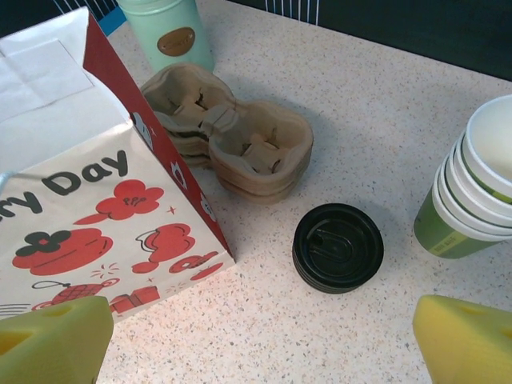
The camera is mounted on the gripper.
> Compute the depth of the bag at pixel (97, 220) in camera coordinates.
The depth is 19.6 cm.
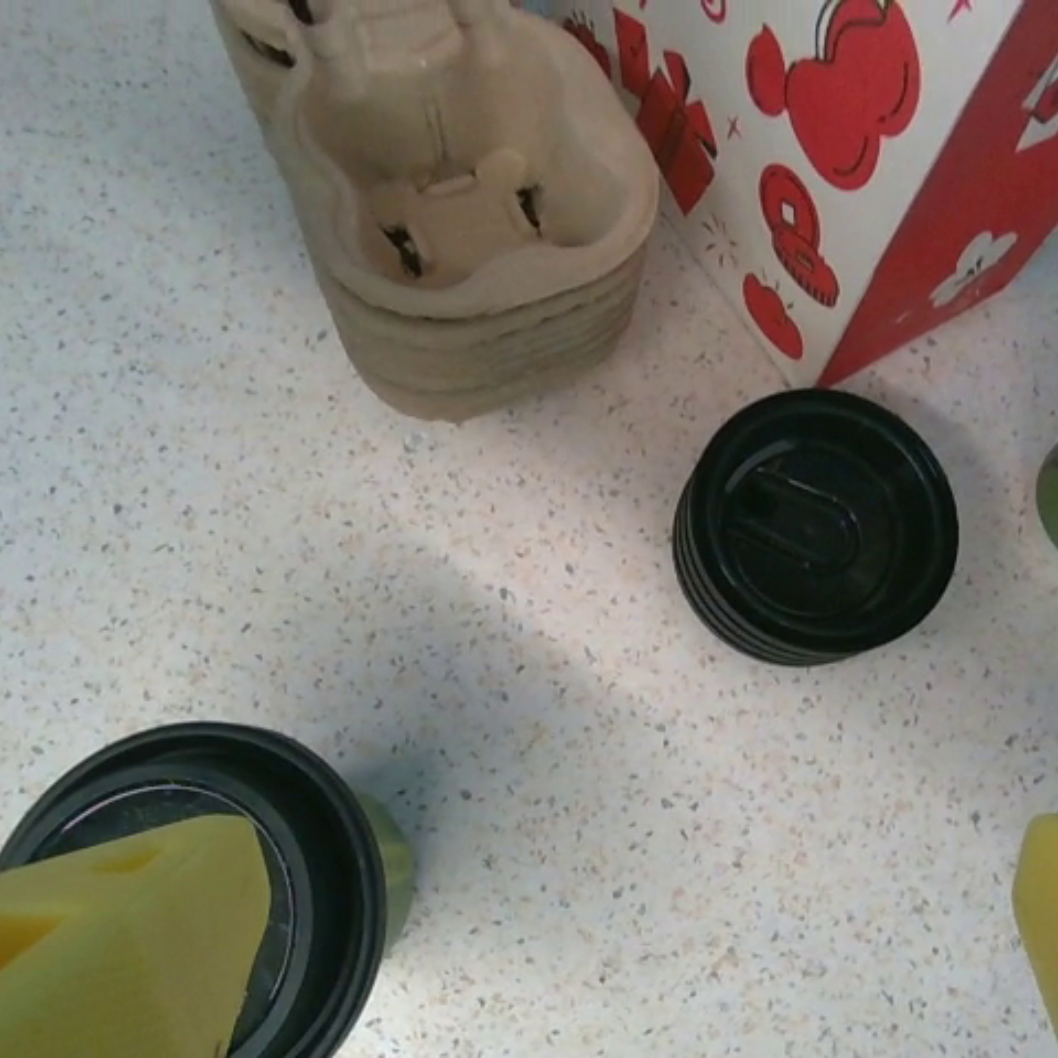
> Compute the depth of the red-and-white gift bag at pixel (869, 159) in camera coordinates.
The depth is 24.4 cm.
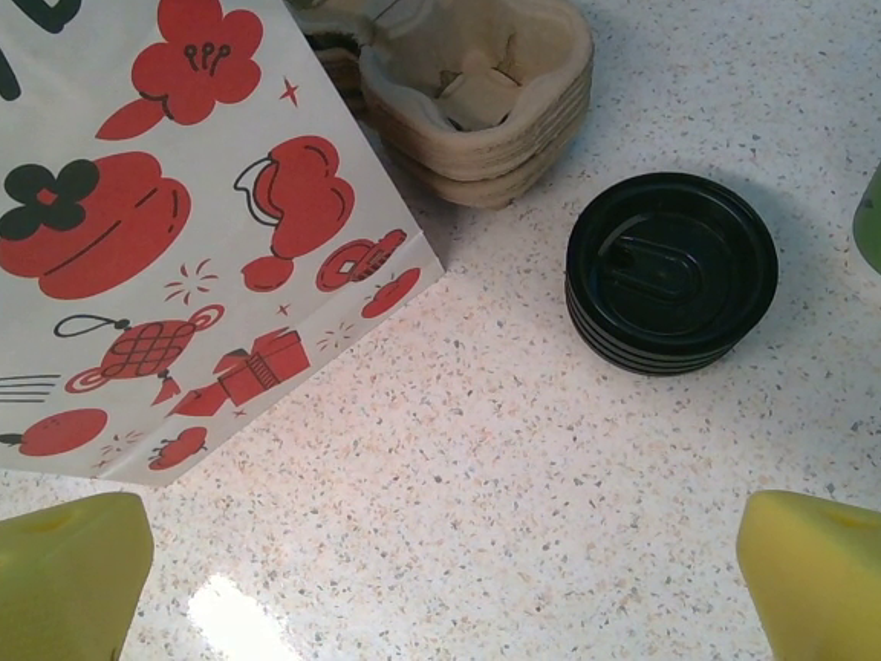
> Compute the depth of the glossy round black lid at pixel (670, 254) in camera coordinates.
The depth is 28.4 cm.
